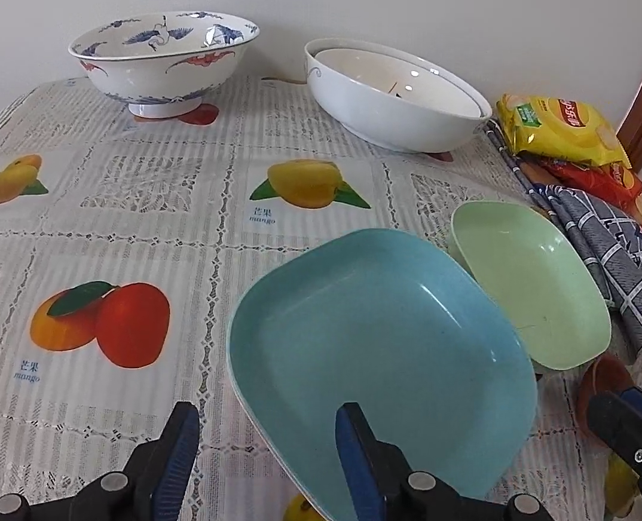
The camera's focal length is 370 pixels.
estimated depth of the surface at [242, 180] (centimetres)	26.2
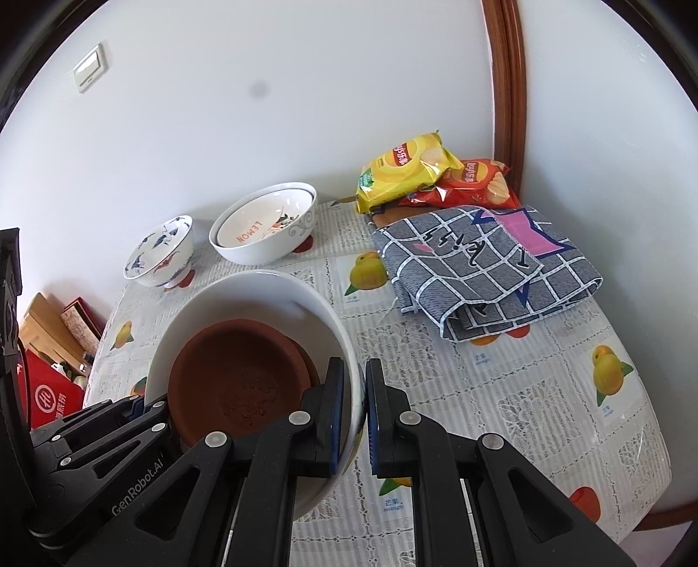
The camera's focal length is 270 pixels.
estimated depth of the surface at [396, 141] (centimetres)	47.4
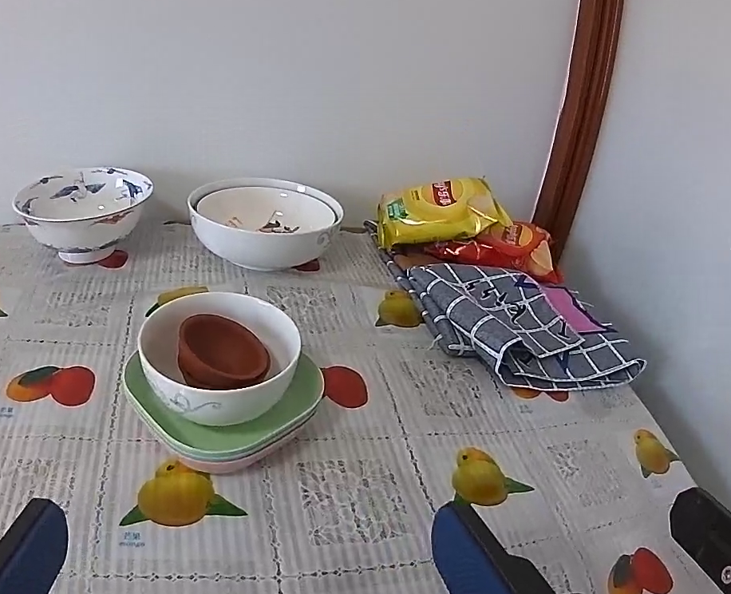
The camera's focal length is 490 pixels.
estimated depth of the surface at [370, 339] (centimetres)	51.7
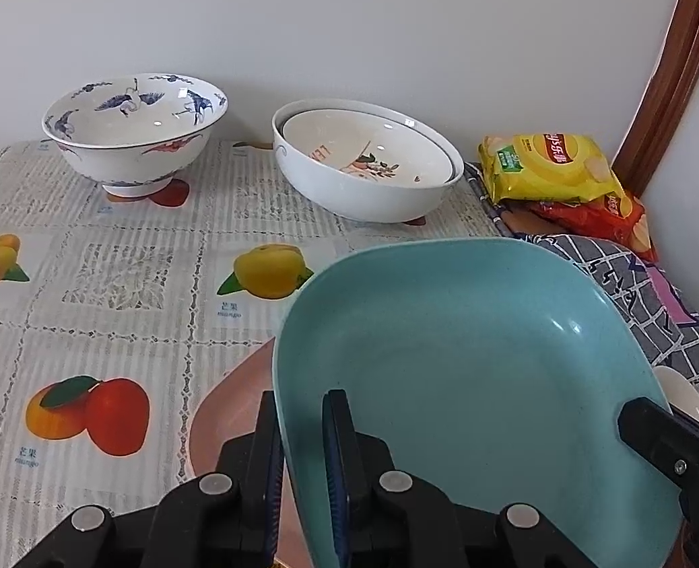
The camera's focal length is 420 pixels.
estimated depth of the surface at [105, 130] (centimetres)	36.6
